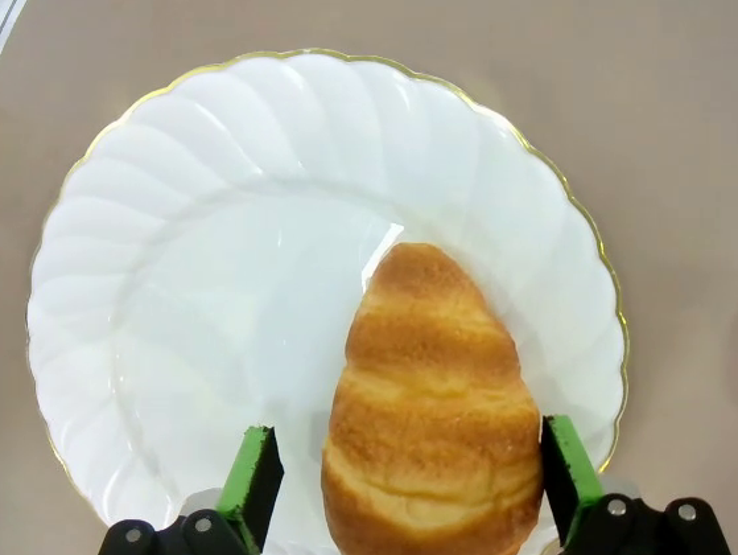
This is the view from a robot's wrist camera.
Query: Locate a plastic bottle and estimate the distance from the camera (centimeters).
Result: I can't see the plastic bottle here.
Query: For this image, determine the depth of the croissant. Tell me briefly.
Result: Roughly 11 centimeters from the viewpoint.
